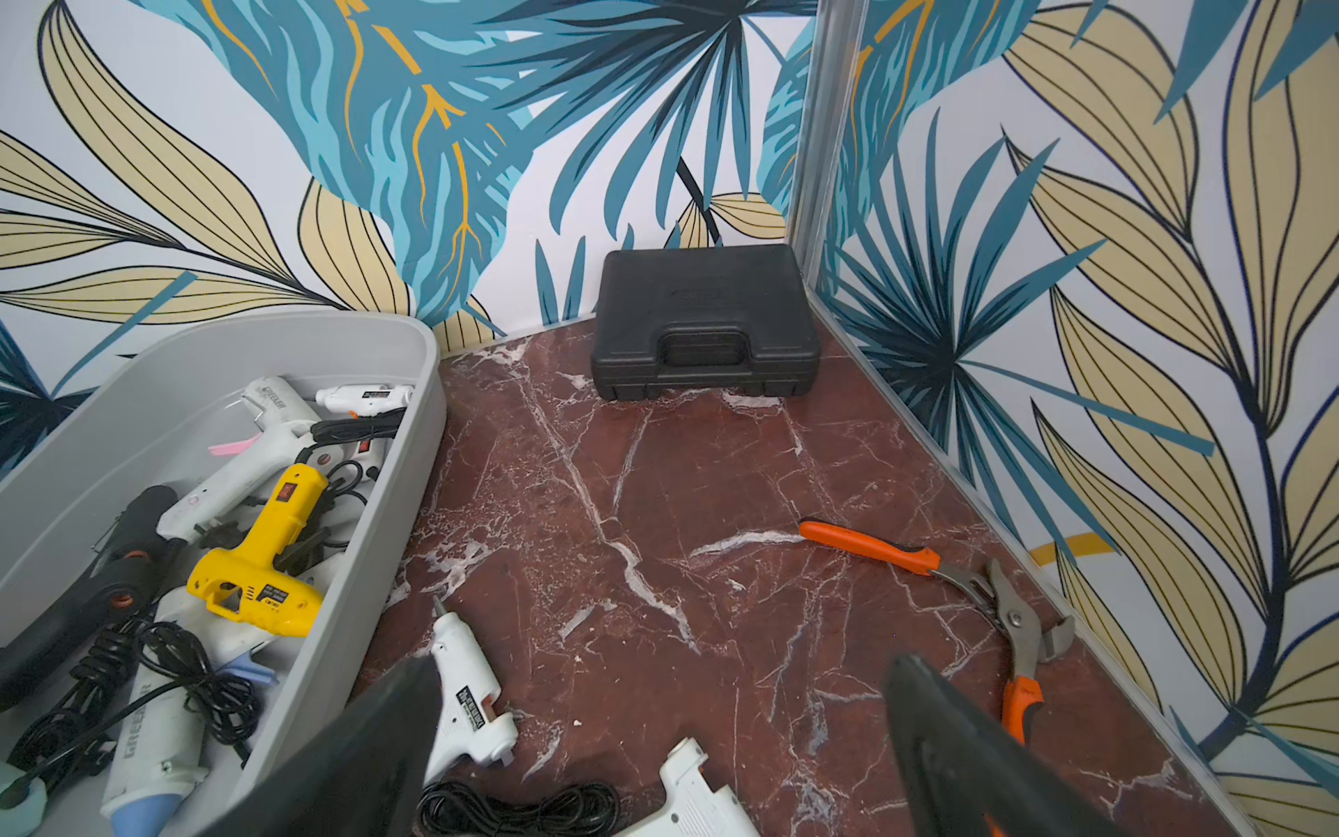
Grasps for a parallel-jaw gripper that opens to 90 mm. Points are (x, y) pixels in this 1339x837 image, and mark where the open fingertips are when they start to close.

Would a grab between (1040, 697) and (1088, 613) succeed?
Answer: No

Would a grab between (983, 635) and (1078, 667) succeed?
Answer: No

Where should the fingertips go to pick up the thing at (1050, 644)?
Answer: [[902, 582], [922, 545]]

